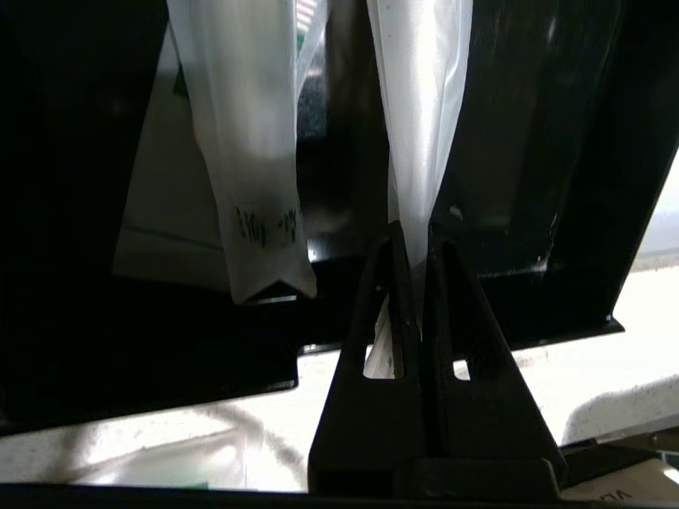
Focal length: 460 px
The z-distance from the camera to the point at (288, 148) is 0.140 metres.
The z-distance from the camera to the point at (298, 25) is 0.141 metres.
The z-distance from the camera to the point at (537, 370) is 0.238 metres.
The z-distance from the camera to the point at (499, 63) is 0.159 metres.
